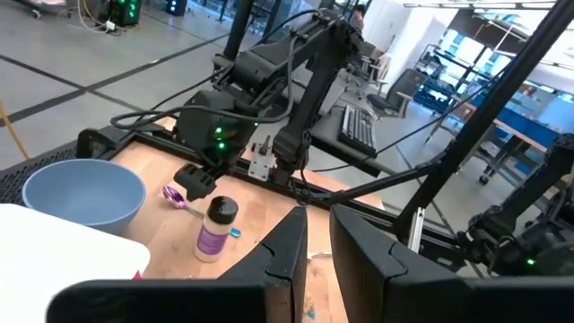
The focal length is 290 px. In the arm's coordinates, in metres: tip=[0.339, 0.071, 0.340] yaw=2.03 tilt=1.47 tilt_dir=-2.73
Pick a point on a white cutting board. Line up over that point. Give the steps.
White cutting board: at (58, 254)
Spot straight below the gripper: below the image
Offset right in the image ≈ -0.200 m
Offset up in the image ≈ 0.169 m
Image right, in the arm's axes = (cos(yaw), sin(yaw)) = (cos(2.03), sin(2.03)) = (-0.443, 0.896)
Image up, in the arm's axes = (-sin(yaw), cos(yaw)) = (-0.896, -0.443)
Move = offset right * image right + offset up * image up = -0.200 * (-0.443, 0.896) + 0.169 * (-0.896, -0.443) = (-0.063, -0.254) m
Goal = tip + move = (0.339, 0.071) + (-0.063, -0.254) = (0.276, -0.183) m
Length of the move = sqrt((-0.063)^2 + (-0.254)^2) = 0.262 m
Already lined up (within 0.02 m)? 0.262 >= 0.02, so no
